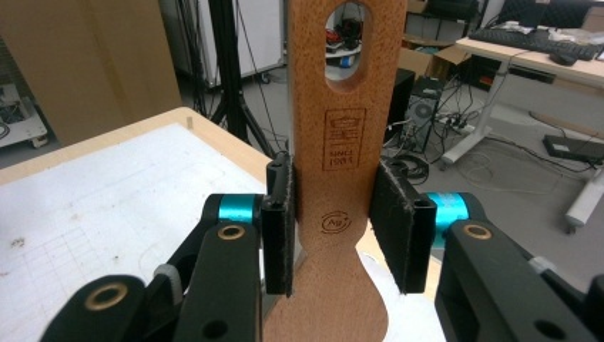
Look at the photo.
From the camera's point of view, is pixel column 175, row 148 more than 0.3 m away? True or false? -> true
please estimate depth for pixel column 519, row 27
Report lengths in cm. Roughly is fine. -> 142 cm
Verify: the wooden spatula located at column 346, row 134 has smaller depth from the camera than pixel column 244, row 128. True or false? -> true
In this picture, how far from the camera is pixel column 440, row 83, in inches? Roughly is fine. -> 67 in
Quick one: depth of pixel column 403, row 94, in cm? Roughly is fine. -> 169 cm
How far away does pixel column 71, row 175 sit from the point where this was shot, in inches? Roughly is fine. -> 22 in
